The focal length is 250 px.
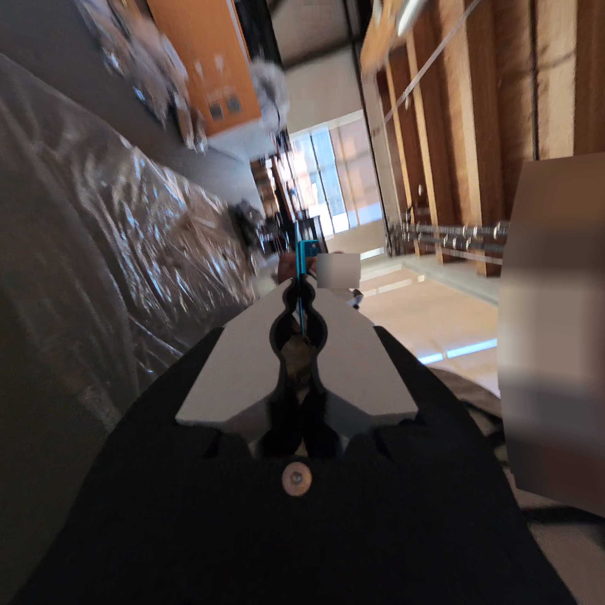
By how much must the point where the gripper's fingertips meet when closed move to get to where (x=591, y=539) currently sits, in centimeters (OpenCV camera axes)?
(21.6, 19.2, 3.8)

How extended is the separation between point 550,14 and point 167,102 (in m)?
3.650

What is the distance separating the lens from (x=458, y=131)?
3868 millimetres

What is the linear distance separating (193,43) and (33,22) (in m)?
0.232

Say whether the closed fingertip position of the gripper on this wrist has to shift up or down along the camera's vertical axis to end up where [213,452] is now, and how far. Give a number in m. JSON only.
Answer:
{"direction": "down", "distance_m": 0.049}

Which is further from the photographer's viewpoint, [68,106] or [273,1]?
[273,1]

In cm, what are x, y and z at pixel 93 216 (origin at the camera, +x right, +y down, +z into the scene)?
(-10.4, -4.3, 12.6)

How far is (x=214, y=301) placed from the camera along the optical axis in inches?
9.69

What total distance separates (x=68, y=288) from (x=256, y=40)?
2357mm

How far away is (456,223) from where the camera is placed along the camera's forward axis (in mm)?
4565

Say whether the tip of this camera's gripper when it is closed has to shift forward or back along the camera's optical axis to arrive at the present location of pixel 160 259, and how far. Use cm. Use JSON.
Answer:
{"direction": "forward", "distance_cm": 2.6}

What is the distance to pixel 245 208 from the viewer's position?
15.96 inches

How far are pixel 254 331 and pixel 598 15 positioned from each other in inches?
136.78

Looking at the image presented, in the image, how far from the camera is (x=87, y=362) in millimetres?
107

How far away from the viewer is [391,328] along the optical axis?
3.307 metres

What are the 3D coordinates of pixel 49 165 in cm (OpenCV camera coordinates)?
(-10.5, -5.7, 10.5)

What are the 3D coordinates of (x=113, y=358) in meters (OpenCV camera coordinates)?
(-0.088, 0.026, 0.119)

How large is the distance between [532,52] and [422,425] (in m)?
4.077

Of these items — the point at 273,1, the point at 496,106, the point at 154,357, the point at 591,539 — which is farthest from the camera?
the point at 273,1

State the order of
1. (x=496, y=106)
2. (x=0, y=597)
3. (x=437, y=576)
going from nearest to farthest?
1. (x=437, y=576)
2. (x=0, y=597)
3. (x=496, y=106)

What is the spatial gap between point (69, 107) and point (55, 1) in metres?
0.104

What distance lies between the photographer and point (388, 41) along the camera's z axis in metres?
4.383

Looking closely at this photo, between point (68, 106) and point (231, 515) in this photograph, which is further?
point (68, 106)

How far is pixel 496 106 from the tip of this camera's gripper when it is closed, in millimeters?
4390

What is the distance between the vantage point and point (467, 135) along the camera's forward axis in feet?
10.722

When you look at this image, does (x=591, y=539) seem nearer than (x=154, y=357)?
No

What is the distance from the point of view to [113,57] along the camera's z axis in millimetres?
182
